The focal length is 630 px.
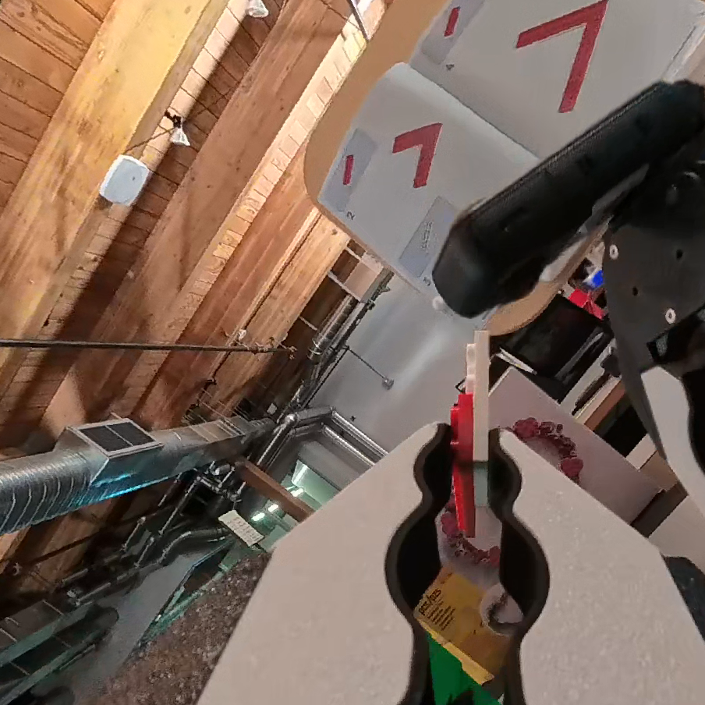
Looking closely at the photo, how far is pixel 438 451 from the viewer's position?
0.123 m

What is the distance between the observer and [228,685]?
71mm

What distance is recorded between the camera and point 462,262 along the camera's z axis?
214 mm

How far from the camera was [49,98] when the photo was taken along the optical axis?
3.707m

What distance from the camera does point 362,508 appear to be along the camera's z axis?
0.103m

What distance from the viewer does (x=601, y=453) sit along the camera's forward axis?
0.416 m

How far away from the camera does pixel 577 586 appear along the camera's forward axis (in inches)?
3.13

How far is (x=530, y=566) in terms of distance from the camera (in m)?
0.089
